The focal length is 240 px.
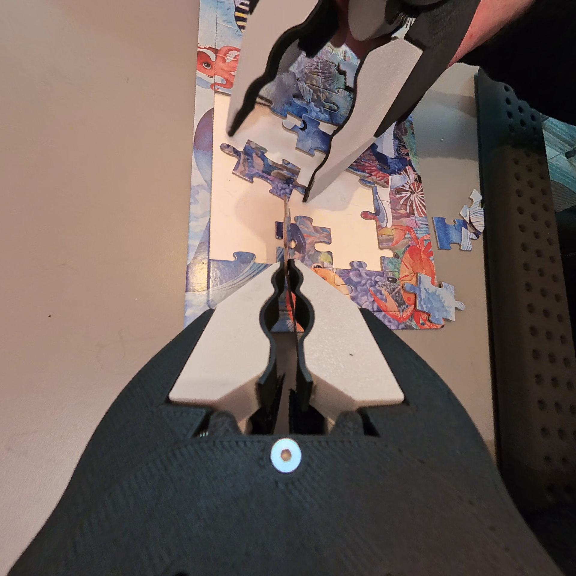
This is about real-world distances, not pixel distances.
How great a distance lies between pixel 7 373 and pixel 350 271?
21.2 cm

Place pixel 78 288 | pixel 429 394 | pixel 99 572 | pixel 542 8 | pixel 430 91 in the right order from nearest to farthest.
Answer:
pixel 99 572, pixel 429 394, pixel 78 288, pixel 542 8, pixel 430 91

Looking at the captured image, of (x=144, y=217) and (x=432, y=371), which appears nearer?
(x=432, y=371)

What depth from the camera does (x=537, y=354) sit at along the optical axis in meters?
0.223

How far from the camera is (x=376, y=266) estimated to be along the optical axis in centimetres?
20.8

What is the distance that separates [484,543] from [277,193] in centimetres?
19.3

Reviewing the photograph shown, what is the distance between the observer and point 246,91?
15.3 centimetres

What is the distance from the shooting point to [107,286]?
0.459 feet

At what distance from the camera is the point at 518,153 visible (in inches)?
10.95

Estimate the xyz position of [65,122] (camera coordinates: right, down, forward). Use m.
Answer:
(-0.137, -0.102, 0.149)

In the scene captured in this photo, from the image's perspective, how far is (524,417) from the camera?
0.205 m

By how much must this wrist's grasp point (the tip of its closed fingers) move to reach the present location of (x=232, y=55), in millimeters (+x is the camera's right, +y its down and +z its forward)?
(-46, -176, 47)

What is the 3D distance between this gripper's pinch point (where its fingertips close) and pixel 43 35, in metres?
0.214

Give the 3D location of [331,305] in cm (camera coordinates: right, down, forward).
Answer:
(1.7, 0.7, 9.7)

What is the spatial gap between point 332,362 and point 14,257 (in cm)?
17.3

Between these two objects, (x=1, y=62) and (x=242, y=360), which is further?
(x=1, y=62)

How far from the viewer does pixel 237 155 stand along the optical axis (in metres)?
0.183

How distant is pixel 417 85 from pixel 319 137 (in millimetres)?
97

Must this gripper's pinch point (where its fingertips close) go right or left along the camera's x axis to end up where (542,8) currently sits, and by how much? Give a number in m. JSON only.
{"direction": "right", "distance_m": 0.176}

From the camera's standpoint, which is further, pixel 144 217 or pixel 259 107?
pixel 259 107

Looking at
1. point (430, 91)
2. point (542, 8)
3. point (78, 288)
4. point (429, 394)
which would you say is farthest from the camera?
point (430, 91)

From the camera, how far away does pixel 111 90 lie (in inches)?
6.38

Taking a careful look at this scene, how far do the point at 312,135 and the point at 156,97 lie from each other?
0.121 m

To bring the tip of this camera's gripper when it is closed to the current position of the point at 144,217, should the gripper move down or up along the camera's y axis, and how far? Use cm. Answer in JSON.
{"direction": "up", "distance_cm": 2.9}

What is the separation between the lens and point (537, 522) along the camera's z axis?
184 millimetres

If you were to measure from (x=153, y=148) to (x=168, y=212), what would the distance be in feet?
0.154

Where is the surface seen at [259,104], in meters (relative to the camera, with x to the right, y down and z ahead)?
(-0.023, -0.151, 0.199)
